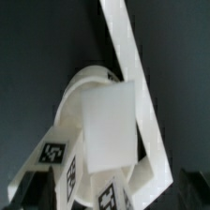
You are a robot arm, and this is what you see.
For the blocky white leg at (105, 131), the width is 3.3 centimetres.
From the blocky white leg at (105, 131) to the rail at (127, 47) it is 7.7 centimetres.
